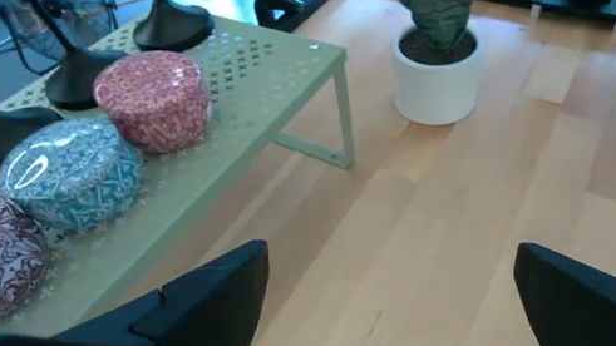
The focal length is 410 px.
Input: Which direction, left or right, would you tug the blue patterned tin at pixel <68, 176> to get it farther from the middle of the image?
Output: left
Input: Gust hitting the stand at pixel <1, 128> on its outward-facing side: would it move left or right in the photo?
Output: right
